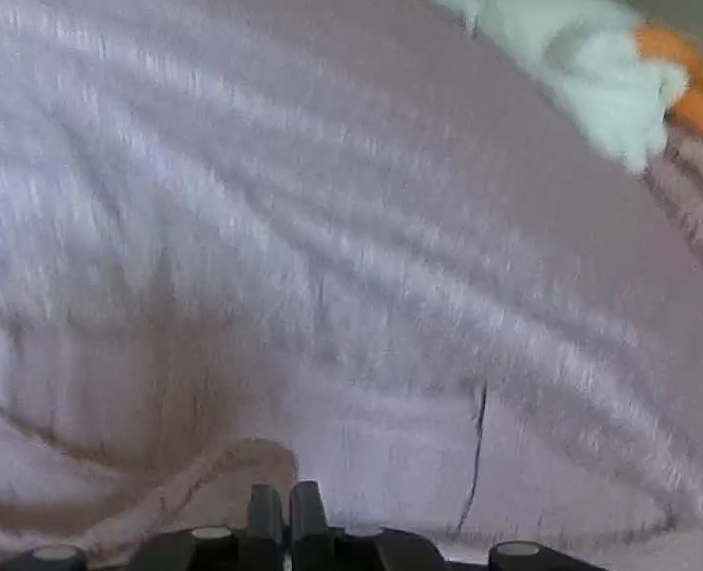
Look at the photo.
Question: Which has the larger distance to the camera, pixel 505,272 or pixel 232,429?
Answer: Pixel 505,272.

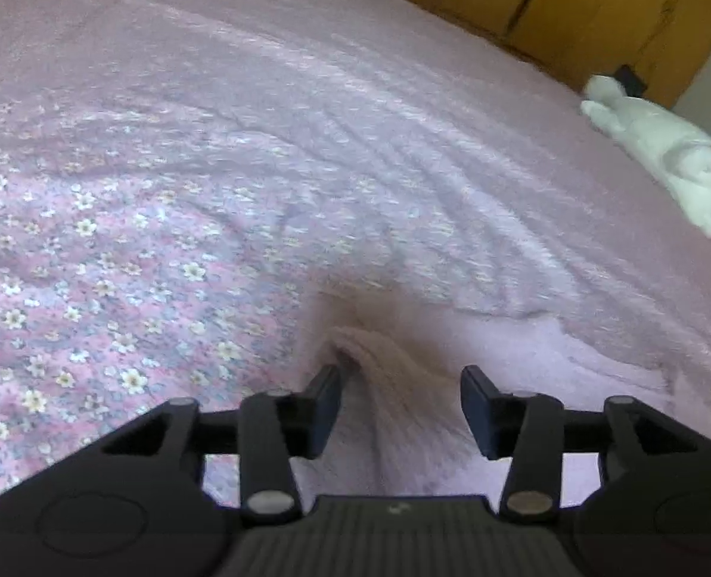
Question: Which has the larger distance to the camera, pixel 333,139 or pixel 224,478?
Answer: Pixel 333,139.

